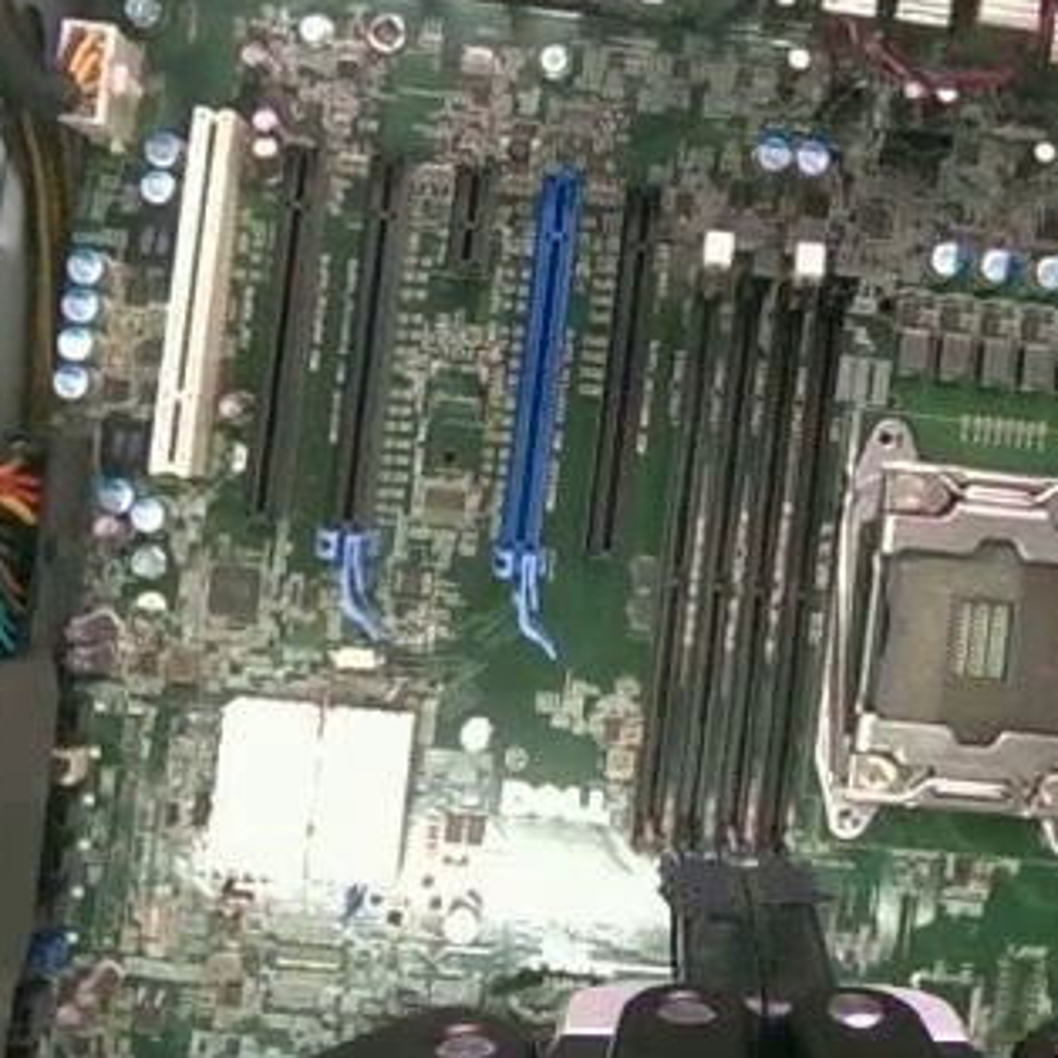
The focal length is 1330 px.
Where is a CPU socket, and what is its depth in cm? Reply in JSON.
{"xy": [982, 614], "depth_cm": 32.9}
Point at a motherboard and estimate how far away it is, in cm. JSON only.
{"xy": [658, 443], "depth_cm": 32.6}
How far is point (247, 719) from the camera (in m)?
0.312
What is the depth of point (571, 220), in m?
0.319
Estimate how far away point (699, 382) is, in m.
0.325
